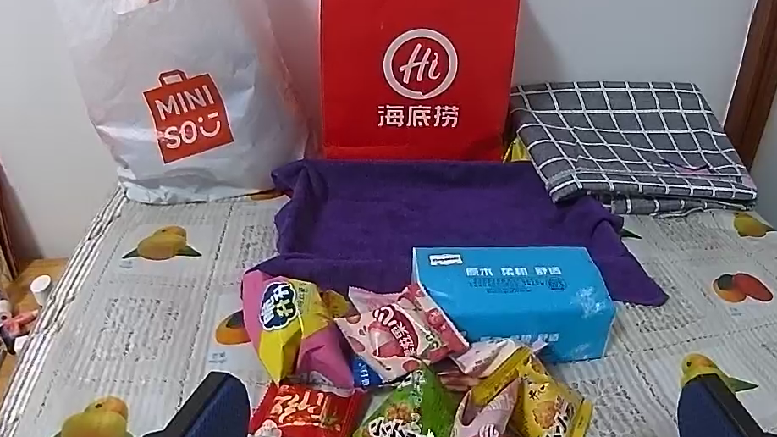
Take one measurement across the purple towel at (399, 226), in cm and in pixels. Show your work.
Physical span ~ 35.2 cm
Edges: (276, 221), (619, 235)
Span in pixels = sqrt((619 - 276)**2 + (235 - 221)**2) = 343 px
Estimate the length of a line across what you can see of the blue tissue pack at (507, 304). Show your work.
Physical span ~ 13.9 cm
Edges: (437, 304), (613, 304)
Span in pixels = 613 - 437 = 176 px
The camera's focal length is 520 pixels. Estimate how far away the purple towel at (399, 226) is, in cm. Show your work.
Depth = focal length * physical span / span in pixels = 520 * 35.2 / 343 = 53.4 cm
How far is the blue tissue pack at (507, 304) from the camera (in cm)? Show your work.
Depth = focal length * physical span / span in pixels = 520 * 13.9 / 176 = 41.1 cm
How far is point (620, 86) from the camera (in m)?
0.755
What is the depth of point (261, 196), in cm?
59.4
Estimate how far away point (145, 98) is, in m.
0.489
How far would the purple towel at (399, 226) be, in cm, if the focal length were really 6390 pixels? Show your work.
Depth = focal length * physical span / span in pixels = 6390 * 35.2 / 343 = 655.8 cm
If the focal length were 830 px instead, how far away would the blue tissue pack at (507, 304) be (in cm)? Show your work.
Depth = focal length * physical span / span in pixels = 830 * 13.9 / 176 = 65.6 cm
